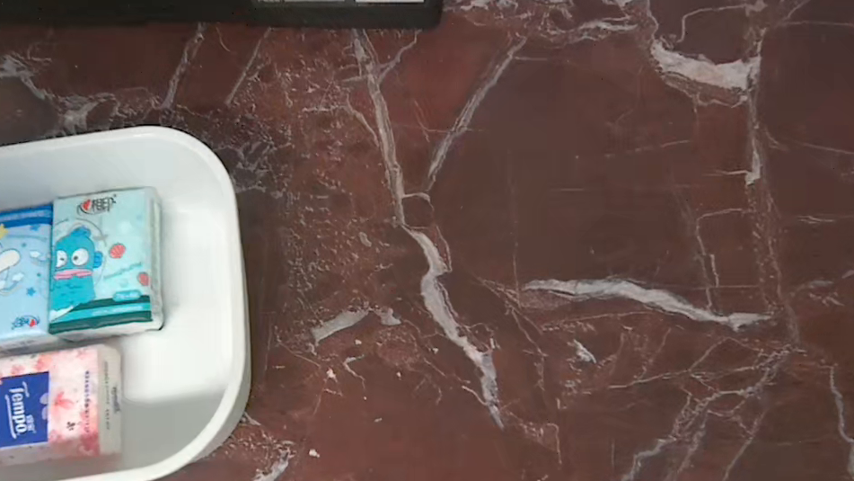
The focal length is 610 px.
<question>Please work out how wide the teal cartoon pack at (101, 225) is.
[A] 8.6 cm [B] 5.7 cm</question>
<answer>B</answer>
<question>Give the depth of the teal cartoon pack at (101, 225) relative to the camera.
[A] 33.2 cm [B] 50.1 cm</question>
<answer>A</answer>
